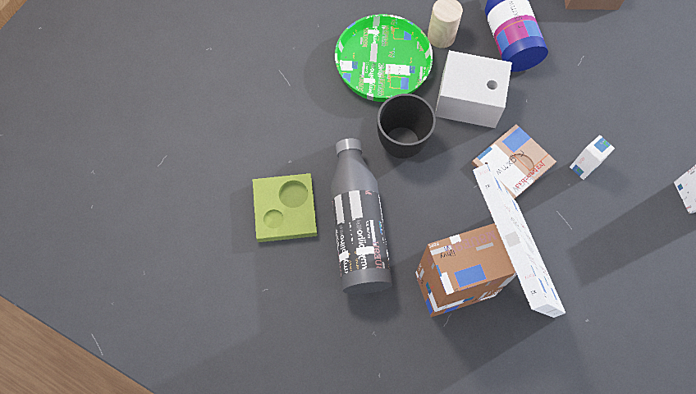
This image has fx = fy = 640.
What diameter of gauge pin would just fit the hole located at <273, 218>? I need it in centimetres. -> 2.3 centimetres
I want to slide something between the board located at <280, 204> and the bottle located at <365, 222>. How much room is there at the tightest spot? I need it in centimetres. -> 2.3 centimetres
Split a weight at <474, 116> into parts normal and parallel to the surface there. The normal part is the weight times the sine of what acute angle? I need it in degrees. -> 0°
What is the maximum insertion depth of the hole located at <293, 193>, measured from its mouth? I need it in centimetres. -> 0.9 centimetres
